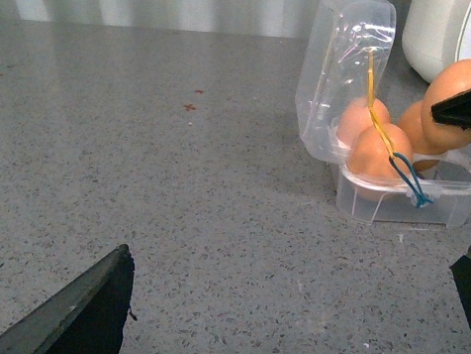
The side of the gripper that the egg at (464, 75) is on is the right.
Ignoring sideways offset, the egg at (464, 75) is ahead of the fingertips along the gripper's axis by 0.155 metres.
